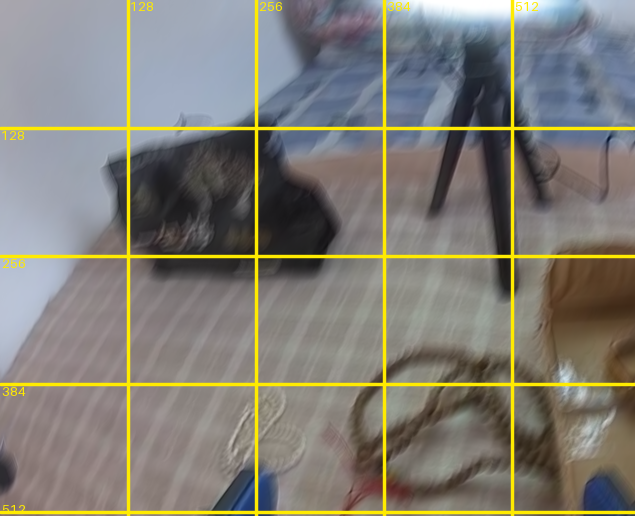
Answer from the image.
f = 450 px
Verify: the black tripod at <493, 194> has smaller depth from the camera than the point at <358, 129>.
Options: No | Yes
Yes
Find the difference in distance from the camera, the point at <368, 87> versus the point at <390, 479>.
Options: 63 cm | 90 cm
63 cm
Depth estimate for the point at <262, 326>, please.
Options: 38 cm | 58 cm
38 cm
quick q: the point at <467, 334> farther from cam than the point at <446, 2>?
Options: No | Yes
Yes
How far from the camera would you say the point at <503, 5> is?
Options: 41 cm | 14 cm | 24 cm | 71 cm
24 cm
